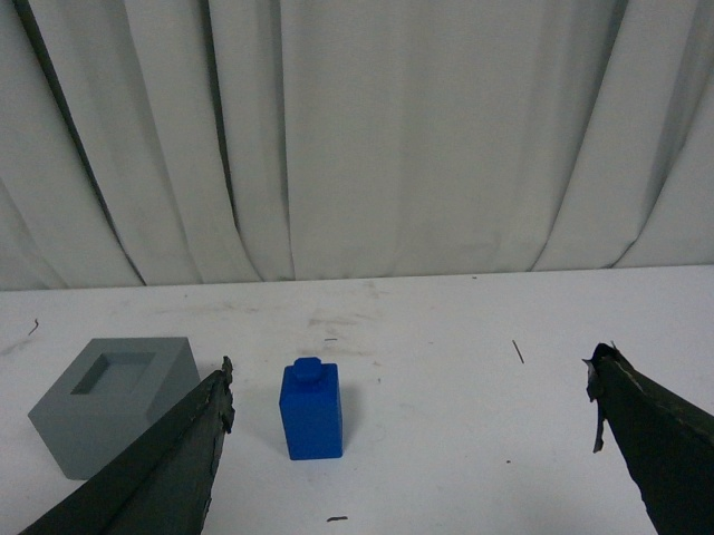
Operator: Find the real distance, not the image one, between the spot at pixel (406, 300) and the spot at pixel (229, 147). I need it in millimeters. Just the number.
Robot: 292
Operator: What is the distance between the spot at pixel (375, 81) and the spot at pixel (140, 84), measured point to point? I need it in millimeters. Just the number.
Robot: 251
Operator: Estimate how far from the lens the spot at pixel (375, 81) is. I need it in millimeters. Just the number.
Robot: 468
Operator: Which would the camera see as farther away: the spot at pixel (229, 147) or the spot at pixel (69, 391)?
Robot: spot at pixel (229, 147)
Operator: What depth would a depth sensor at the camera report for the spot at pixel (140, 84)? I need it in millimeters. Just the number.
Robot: 470
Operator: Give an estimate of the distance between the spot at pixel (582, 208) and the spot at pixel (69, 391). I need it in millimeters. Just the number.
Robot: 588
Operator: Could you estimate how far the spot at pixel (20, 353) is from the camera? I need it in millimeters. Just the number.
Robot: 522
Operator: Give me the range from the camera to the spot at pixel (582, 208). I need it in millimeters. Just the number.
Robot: 566
